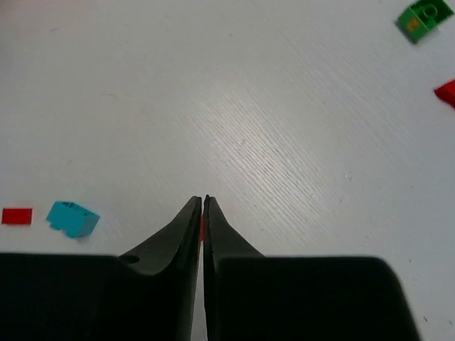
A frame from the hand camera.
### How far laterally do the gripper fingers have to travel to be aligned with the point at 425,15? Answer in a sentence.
Laterally, the point at 425,15 lies away from the gripper tips by 20.6 cm to the right.

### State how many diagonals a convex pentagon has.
A convex pentagon has five diagonals.

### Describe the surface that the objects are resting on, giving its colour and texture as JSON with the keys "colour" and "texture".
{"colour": "pale grey", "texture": "smooth"}

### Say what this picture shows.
A dark two-fingered gripper points over a pale, smooth surface with a few small red, green and blue-teal objects scattered around its edges.

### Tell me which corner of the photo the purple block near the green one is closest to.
There's no purple block near the green one; the object near it is red, and it's by the top right corner.

